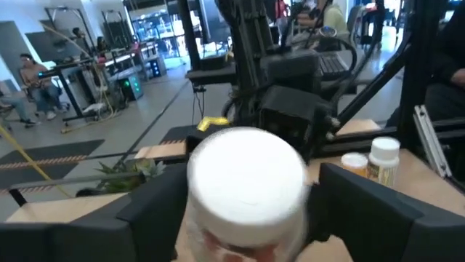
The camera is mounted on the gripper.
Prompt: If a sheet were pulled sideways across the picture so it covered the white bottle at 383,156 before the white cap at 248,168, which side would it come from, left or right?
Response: right

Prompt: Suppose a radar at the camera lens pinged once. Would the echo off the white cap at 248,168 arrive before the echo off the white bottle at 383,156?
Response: yes

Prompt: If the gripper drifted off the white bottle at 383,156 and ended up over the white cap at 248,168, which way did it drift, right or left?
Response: left

